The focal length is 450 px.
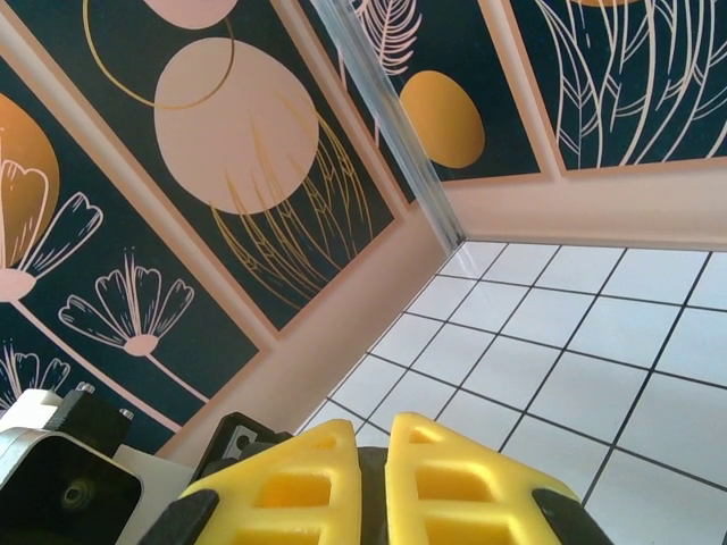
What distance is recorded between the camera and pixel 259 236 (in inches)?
27.76

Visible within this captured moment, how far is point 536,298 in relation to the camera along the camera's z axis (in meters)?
0.654

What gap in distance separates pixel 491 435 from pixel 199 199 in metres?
0.501

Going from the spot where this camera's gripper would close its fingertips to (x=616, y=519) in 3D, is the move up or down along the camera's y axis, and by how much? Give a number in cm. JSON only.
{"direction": "down", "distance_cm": 17.8}

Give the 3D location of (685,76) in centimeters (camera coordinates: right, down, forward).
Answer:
(35.0, -21.8, 48.3)

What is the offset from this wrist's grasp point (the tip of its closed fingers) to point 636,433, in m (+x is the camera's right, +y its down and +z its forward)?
(0.266, 0.119, 0.343)

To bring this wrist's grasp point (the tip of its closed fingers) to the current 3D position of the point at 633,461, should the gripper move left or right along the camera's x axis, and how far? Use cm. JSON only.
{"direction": "right", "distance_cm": 25.2}

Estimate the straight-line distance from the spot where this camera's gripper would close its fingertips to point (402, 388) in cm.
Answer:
57.4

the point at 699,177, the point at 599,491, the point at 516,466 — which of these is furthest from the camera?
the point at 699,177

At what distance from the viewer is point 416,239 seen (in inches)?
35.21

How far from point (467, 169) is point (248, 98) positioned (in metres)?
0.388

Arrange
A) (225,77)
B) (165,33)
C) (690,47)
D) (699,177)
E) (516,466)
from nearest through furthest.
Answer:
(516,466) < (690,47) < (699,177) < (165,33) < (225,77)

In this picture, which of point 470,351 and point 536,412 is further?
point 470,351

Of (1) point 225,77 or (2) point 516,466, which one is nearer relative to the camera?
(2) point 516,466

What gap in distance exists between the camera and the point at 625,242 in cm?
64.7

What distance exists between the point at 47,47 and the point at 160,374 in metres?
0.432

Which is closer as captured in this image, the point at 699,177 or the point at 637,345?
the point at 637,345

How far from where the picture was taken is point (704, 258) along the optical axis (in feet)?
1.814

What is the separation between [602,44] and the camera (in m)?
0.515

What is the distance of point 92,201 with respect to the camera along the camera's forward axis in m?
0.567

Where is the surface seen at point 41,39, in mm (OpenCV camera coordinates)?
(-376, -279, 520)

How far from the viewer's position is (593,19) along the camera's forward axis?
1.655 feet

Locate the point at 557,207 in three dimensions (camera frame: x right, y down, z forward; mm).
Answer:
(313, -113, 720)

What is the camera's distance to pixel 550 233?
76.2 centimetres

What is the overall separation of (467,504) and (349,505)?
1.6cm

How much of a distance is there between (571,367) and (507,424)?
4.09 inches

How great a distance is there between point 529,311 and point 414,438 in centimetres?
60.4
